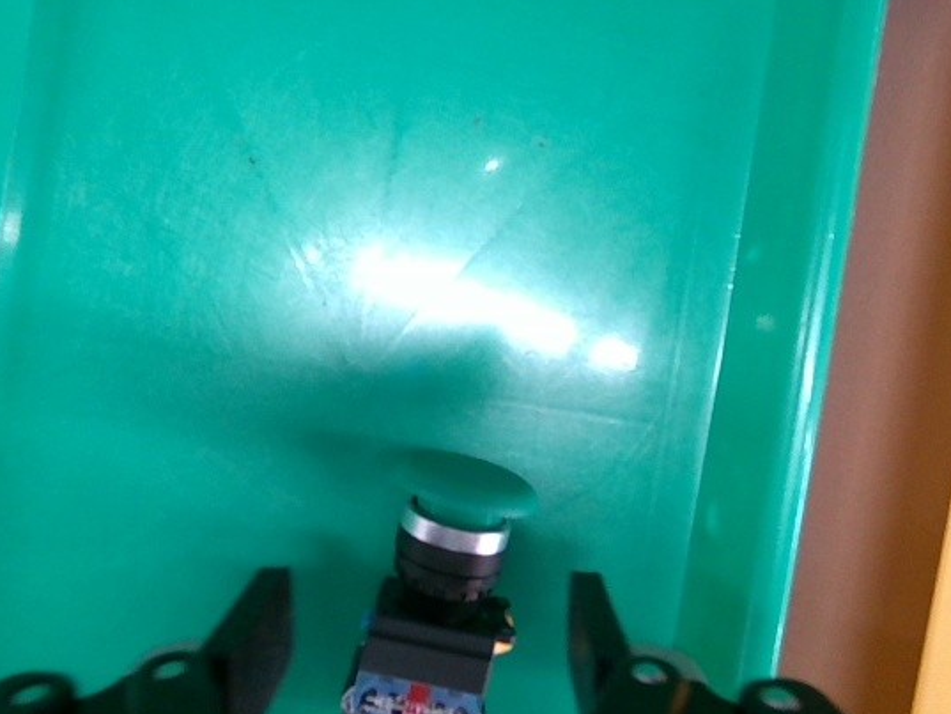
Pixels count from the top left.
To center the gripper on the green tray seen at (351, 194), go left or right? left
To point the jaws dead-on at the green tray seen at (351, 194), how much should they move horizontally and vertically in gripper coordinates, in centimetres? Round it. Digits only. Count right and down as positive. -3, -10
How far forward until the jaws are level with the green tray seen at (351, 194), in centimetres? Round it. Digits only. 5
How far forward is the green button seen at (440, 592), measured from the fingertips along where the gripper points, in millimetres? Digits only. 13
